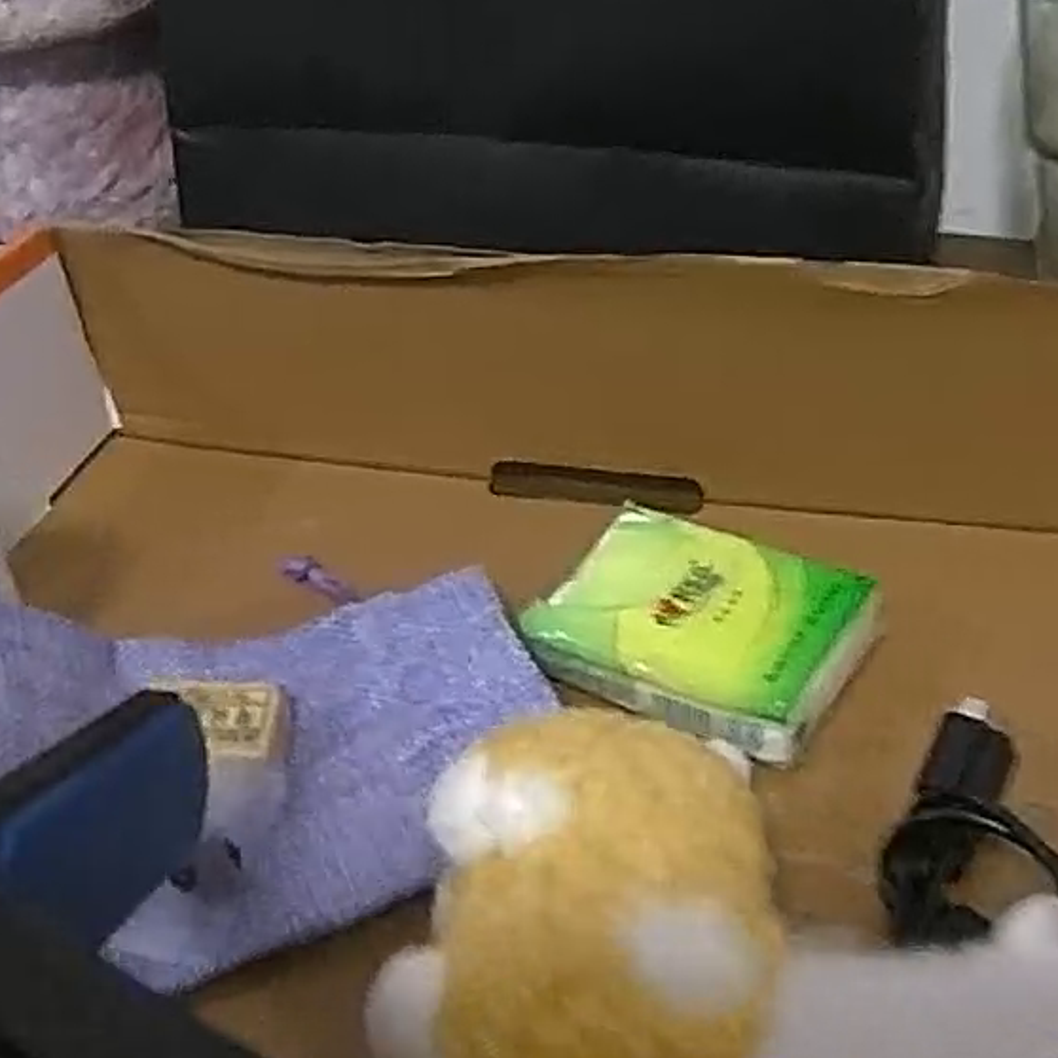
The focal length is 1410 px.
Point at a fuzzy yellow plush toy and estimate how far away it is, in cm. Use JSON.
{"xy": [601, 905], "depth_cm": 19.0}
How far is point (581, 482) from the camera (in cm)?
37.0
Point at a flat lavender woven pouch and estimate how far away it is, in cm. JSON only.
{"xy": [364, 715], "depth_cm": 28.9}
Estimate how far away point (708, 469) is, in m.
0.362
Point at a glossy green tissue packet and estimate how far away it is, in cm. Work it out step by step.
Pixel: (706, 630)
Opposite edges: (567, 573), (848, 682)
Size in pixels = sqrt((848 - 567)**2 + (682 - 573)**2) = 301 px
Real size ~ 6.7 cm
Distance from the camera = focal length * real size / size in pixels = 1410 * 6.7 / 301 = 31.4 cm
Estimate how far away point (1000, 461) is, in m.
0.341
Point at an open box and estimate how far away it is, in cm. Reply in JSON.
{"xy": [668, 364], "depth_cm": 35.0}
